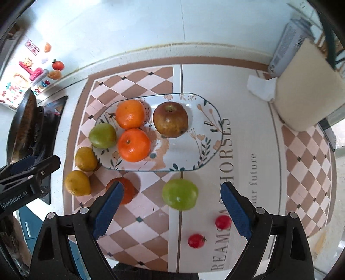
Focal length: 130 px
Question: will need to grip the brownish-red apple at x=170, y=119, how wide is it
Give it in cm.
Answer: 5.9 cm

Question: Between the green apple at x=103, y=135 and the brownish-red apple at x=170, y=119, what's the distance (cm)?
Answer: 13.6 cm

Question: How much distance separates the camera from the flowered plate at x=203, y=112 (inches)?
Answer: 10.3 in

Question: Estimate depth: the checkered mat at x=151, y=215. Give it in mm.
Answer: 240 mm

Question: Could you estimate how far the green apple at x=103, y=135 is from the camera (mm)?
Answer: 237 mm

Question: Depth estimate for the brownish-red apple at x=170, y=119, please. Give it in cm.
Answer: 21.7 cm

